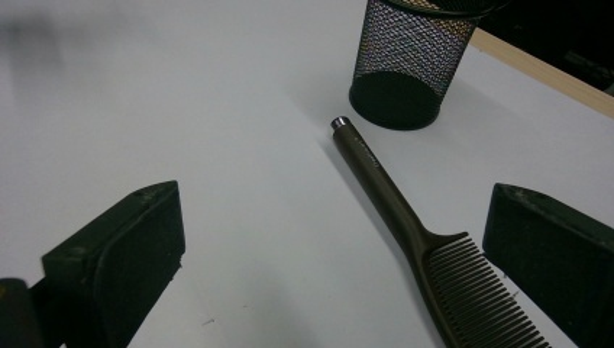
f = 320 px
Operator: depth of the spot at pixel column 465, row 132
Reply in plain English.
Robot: Relative to the camera, the spot at pixel column 465, row 132 sits at a depth of 26.7 cm.
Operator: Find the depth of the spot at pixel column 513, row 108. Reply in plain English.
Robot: In camera coordinates, the spot at pixel column 513, row 108 has a depth of 29.3 cm.
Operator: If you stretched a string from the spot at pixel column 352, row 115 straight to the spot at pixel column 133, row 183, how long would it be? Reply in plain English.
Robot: Going straight from the spot at pixel column 352, row 115 to the spot at pixel column 133, row 183 covers 17.9 cm.
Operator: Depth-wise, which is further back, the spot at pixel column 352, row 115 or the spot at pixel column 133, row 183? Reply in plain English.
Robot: As for the spot at pixel column 352, row 115 and the spot at pixel column 133, row 183, the farther away is the spot at pixel column 352, row 115.
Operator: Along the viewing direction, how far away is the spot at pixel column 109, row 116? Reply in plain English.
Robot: Measured from the camera, the spot at pixel column 109, row 116 is 25.7 cm away.
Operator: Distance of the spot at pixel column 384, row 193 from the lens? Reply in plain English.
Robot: Measured from the camera, the spot at pixel column 384, row 193 is 20.1 cm away.
